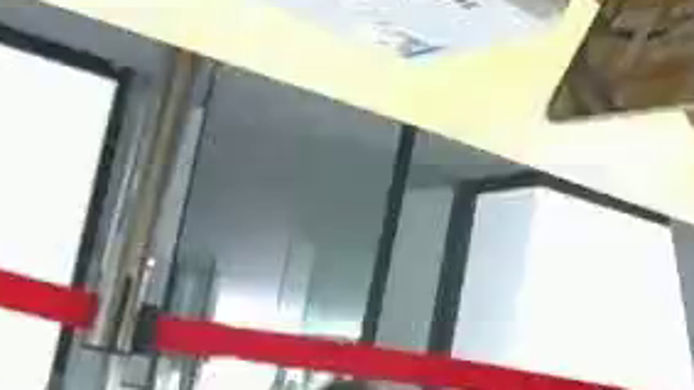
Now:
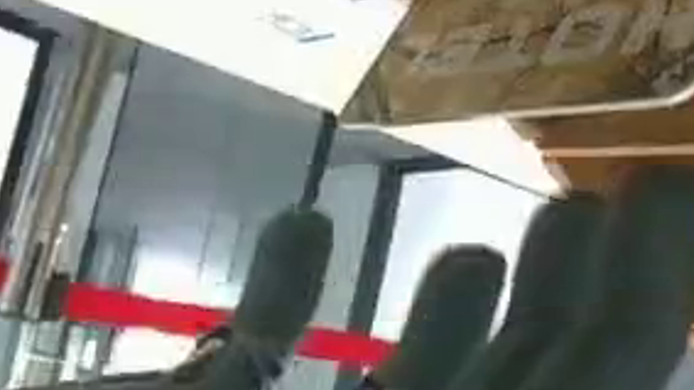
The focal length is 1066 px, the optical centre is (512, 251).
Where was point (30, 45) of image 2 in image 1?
[108, 84]
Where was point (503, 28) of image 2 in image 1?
out of view
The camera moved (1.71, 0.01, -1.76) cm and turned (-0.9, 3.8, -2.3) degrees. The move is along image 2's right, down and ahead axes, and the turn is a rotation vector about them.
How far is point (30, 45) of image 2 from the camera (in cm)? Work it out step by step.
In image 1: (108, 84)
Lens distortion: small
Corrected for the turn = (108, 84) rotated by (0.9, -3.8, 2.3) degrees = (31, 44)
Disparity in x = 31 - 30 = 1 px, too small to triangulate
Depth by eye: about 338.6 cm
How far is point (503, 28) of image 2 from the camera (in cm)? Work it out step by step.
In image 1: out of view, so can't triangulate
Depth by eye: about 11.6 cm
